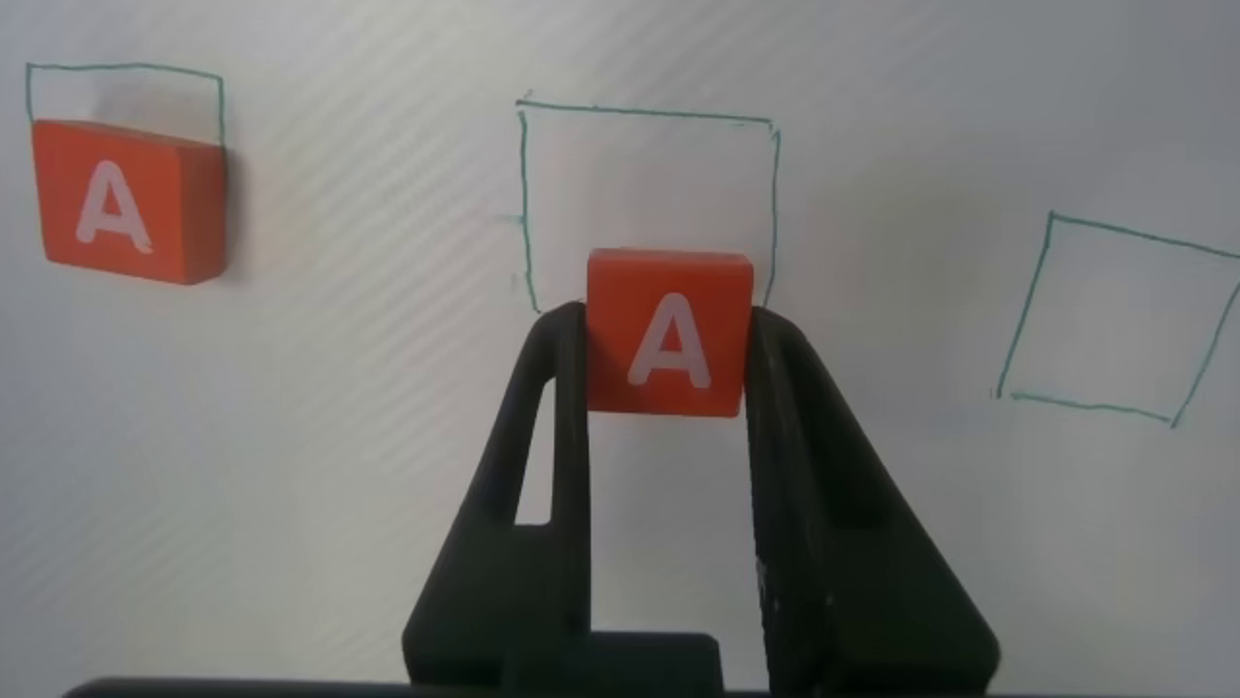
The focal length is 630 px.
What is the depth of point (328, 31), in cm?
13.4
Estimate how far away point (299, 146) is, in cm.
14.2
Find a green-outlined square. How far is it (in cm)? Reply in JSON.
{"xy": [1130, 233], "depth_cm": 14.5}
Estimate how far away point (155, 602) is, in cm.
18.5
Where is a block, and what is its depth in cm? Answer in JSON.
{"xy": [665, 297], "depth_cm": 11.5}
